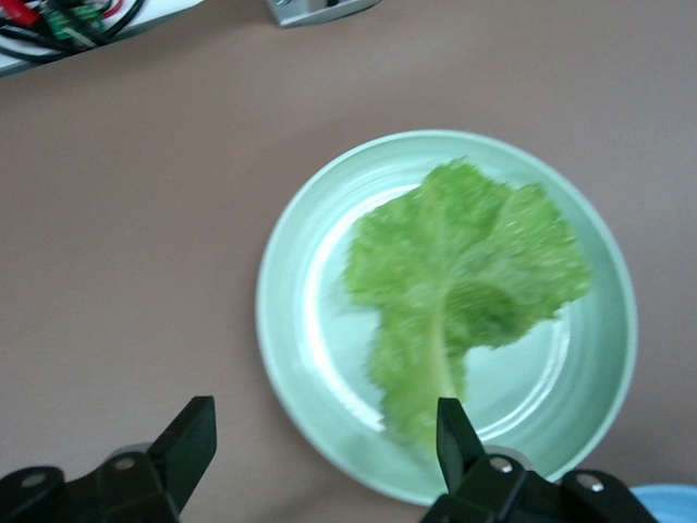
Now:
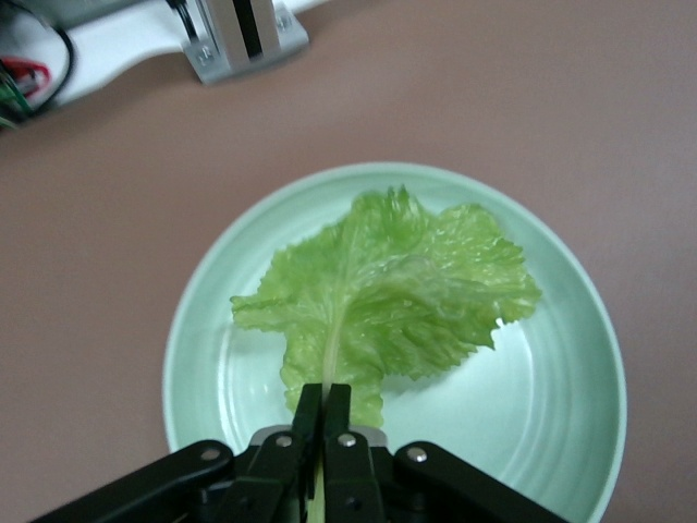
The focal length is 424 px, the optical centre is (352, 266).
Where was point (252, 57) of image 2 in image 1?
[329, 5]
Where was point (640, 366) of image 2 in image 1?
[645, 330]
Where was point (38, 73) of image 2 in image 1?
out of view
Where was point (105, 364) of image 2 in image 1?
[190, 280]
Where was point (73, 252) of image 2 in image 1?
[157, 175]
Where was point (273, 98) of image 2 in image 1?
[347, 49]
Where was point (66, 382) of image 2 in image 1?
[156, 292]
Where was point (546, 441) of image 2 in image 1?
[563, 380]
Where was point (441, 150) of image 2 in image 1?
[499, 121]
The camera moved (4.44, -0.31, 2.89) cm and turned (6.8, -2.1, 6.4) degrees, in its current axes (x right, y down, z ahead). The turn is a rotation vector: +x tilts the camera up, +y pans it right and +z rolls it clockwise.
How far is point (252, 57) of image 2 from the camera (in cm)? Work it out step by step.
In image 1: (329, 5)
Lens distortion: small
Without the rotation = (329, 5) rotated by (-6.8, 2.1, -6.4) degrees = (321, 73)
Shift in x = 321 - 252 = 69 px
Pixels from centre = 321 - 352 = -31 px
Depth = (focal length · move right - pixels from centre · move ahead) / shift = (424 · 4.44 - (-31) · 2.89) / 69 = (1882.56 - (-89.59)) / 69 = 1972.15 / 69 = 28.6 cm
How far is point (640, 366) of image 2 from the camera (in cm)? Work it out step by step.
In image 1: (645, 330)
Lens distortion: small
Without the rotation = (645, 330) rotated by (-6.8, 2.1, -6.4) degrees = (684, 349)
Shift in x = 684 - 640 = 44 px
Pixels from centre = 684 - 352 = 332 px
Depth = (focal length · move right - pixels from centre · move ahead) / shift = (424 · 4.44 - 332 · 2.89) / 44 = (1882.56 - 959.48) / 44 = 923.08 / 44 = 21.0 cm
